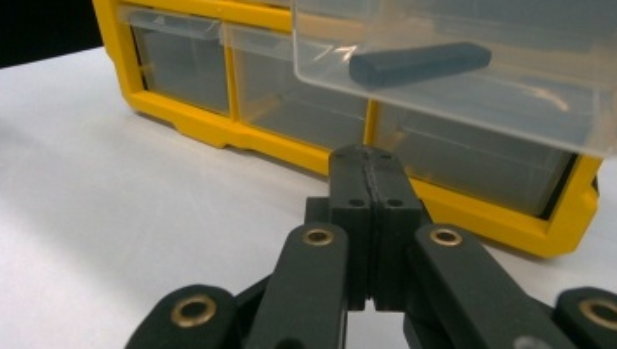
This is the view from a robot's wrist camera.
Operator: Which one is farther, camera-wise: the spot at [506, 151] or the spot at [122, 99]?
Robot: Of the spot at [506, 151] and the spot at [122, 99], the camera is farther from the spot at [122, 99].
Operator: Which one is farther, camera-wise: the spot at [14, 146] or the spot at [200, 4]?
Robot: Of the spot at [14, 146] and the spot at [200, 4], the camera is farther from the spot at [14, 146].
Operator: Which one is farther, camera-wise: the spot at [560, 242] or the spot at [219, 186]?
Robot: Of the spot at [560, 242] and the spot at [219, 186], the camera is farther from the spot at [219, 186].
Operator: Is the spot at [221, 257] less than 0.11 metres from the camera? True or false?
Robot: False
